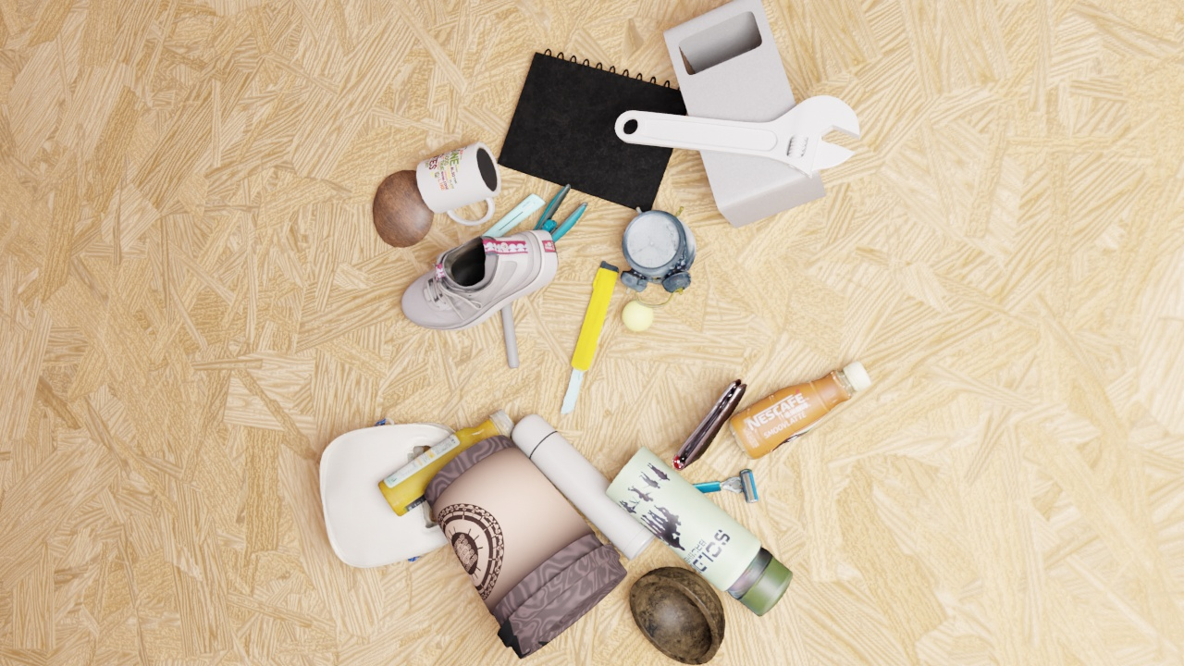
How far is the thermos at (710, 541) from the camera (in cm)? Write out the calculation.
Edge pixels: (621, 468), (780, 598)
Real size across the line of sight ≈ 24.2 cm
Size in pixels = sqrt((780 - 621)^2 + (598 - 468)^2) = 205 px
Focal length ≈ 850 px
Depth = focal length * real size / size in pixels = 850 * 24.2 / 205 = 100.3 cm
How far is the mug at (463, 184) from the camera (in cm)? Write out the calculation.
Edge pixels: (416, 184), (501, 184)
Real size across the line of sight ≈ 11.6 cm
Size in pixels = 501 - 416 = 85 px
Depth = focal length * real size / size in pixels = 850 * 11.6 / 85 = 116.0 cm
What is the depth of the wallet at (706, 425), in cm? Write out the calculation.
Edge pixels: (745, 383), (676, 469)
Real size across the line of sight ≈ 12.9 cm
Size in pixels = sqrt((745 - 676)^2 + (469 - 383)^2) = 110 px
Depth = focal length * real size / size in pixels = 850 * 12.9 / 110 = 99.7 cm
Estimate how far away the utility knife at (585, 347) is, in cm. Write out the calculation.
Edge pixels: (609, 264), (565, 414)
Real size across the line of sight ≈ 20.3 cm
Size in pixels = sqrt((609 - 565)^2 + (414 - 264)^2) = 156 px
Depth = focal length * real size / size in pixels = 850 * 20.3 / 156 = 110.6 cm
